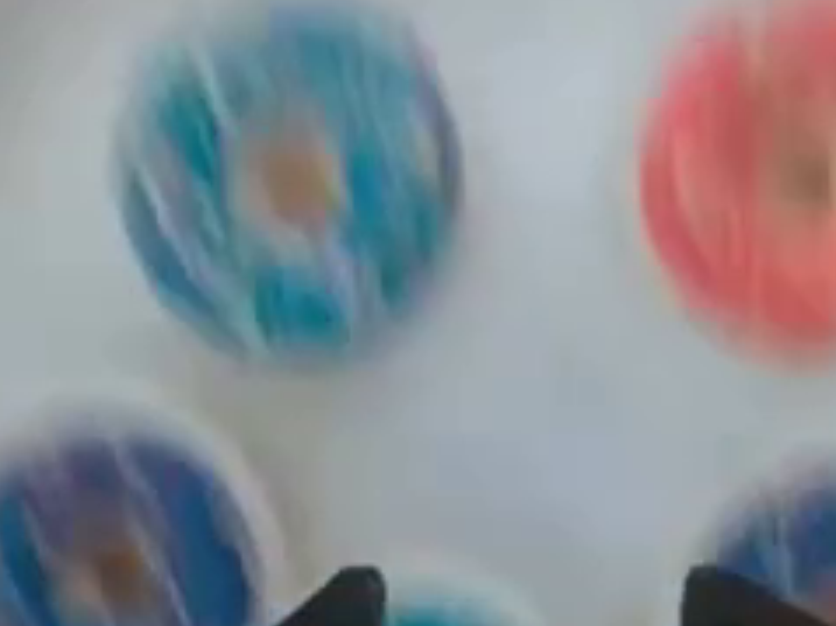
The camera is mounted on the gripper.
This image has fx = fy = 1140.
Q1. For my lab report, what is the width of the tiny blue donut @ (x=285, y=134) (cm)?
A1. about 4 centimetres

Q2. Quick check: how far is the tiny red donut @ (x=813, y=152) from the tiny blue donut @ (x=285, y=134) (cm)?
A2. about 7 centimetres

